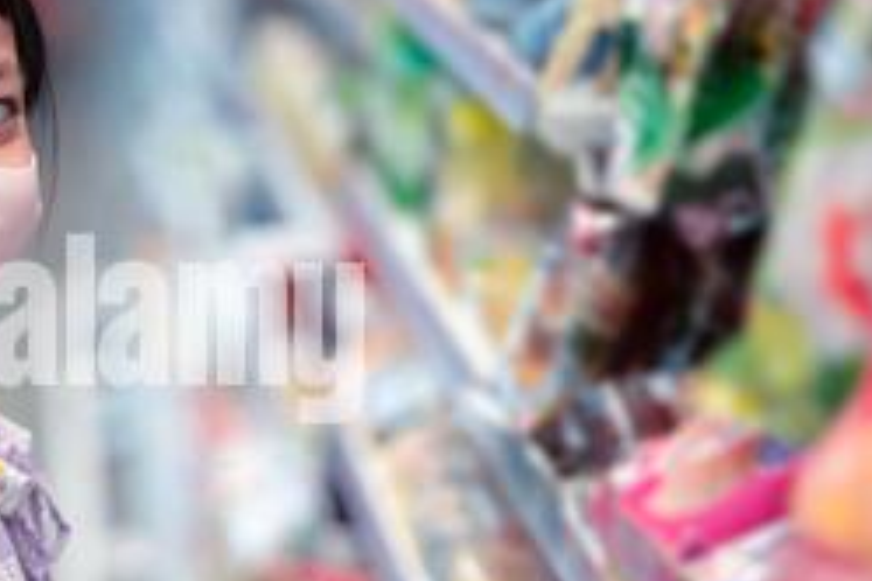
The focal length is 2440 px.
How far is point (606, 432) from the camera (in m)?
1.84
